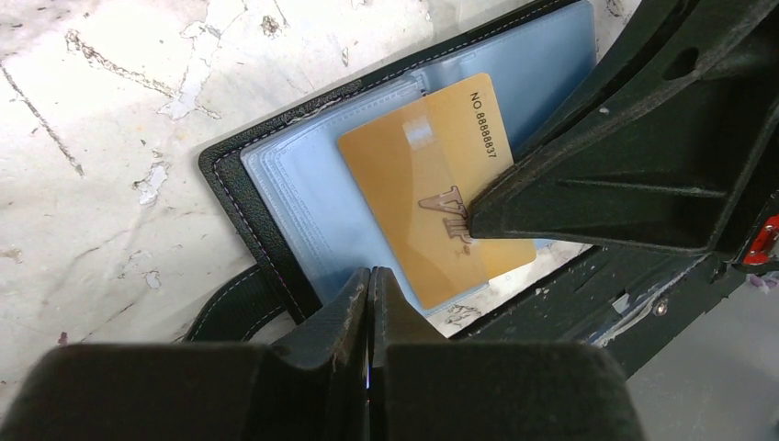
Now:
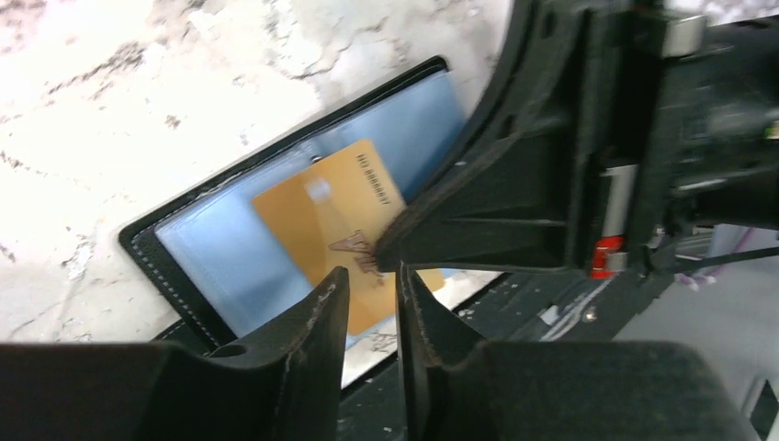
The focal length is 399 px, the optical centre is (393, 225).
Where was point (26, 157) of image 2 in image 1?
[103, 48]
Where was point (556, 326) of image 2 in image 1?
[626, 316]
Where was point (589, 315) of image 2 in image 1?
[660, 308]
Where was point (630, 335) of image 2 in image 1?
[692, 334]
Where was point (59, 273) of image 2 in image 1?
[129, 195]
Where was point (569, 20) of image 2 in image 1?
out of view
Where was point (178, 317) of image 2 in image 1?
[253, 262]
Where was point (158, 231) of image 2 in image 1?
[244, 157]
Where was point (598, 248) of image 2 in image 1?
[768, 226]
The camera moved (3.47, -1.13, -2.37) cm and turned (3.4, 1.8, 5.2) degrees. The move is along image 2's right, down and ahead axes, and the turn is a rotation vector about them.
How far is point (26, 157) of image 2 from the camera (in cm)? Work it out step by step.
Match in image 1: (103, 48)
Lens distortion: small
With the camera's turn undone = (103, 48) rotated by (-3.4, -1.8, -5.2) degrees = (76, 99)
Shift in y = 99 - 157 = -58 px
Pixels from centre = 99 - 225 = -126 px
Depth = (focal length * move down - pixels from centre * move ahead) / shift = (399 * (-1.13) - (-126) * (-2.37)) / (-58) = (-450.87 - 298.62) / (-58) = -749.49 / (-58) = 12.9 cm
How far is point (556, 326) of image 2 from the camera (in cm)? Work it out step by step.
Match in image 1: (626, 316)
Lens distortion: small
With the camera's turn undone = (626, 316) rotated by (-3.4, -1.8, -5.2) degrees = (621, 318)
Shift in x = 621 - 556 = 65 px
Pixels from centre = 621 - 393 = 228 px
Depth = (focal length * move right - pixels from centre * move ahead) / shift = (399 * 3.47 - 228 * (-2.37)) / 65 = (1384.53 - (-540.36)) / 65 = 1924.89 / 65 = 29.6 cm
